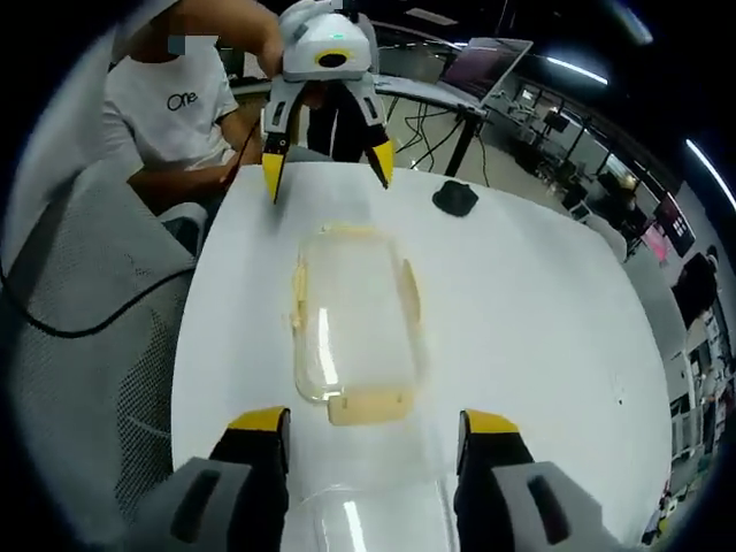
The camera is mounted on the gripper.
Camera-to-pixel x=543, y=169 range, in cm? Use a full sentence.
Judging by eye, pixel x=543, y=169 is 309.0 centimeters from the camera.
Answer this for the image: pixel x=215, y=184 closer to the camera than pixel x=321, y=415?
No.
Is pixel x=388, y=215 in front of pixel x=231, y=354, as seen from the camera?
No.
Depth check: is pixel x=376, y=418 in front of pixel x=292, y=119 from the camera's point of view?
Yes.
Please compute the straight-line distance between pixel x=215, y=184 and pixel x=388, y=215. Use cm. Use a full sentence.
A string stretched from pixel x=215, y=184 to pixel x=388, y=215 would measure 41.8 centimeters.
